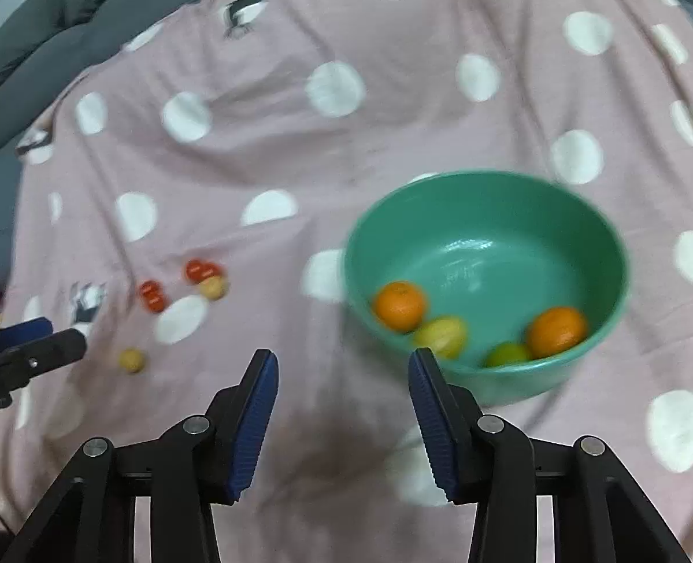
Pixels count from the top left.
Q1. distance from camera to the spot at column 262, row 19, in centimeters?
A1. Looks like 35.7 cm.

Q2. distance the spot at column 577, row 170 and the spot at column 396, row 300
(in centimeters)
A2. Around 28.2 cm, point to point.

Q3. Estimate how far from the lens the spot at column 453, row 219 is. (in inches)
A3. Estimated at 12.5 in.

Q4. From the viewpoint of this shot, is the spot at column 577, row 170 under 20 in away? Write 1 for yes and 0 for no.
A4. 1

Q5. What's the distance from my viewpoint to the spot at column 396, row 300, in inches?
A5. Roughly 10.5 in from the viewpoint.

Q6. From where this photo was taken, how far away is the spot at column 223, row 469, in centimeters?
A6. 6.6 cm.

